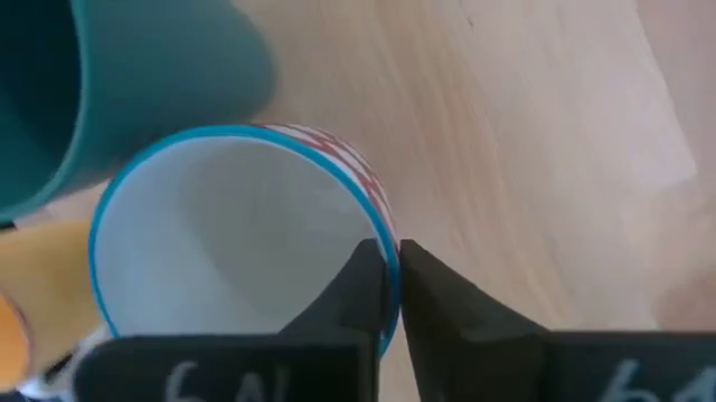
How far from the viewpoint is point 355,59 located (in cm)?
21.1

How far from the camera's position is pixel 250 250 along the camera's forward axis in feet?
0.46

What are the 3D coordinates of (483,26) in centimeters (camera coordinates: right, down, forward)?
(6.9, -9.7, 19.9)

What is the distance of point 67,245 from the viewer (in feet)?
0.76

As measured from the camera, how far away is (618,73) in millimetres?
191

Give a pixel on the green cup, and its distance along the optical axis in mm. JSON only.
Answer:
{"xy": [112, 78], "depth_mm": 81}

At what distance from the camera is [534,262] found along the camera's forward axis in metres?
0.23

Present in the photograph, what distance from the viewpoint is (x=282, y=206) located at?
139 mm

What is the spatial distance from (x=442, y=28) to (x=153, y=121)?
0.539 feet

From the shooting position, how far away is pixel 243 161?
12.3cm

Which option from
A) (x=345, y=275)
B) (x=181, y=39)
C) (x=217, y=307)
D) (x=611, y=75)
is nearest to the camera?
(x=345, y=275)

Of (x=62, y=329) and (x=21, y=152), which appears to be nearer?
(x=21, y=152)

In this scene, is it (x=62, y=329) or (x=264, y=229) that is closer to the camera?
(x=264, y=229)

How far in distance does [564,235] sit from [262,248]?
0.591 feet

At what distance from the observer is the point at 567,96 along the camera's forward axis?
0.654ft

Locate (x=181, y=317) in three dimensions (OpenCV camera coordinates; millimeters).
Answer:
(-60, 39, 122)

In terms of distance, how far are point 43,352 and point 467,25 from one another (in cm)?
29.9

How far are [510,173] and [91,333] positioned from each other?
0.948 ft
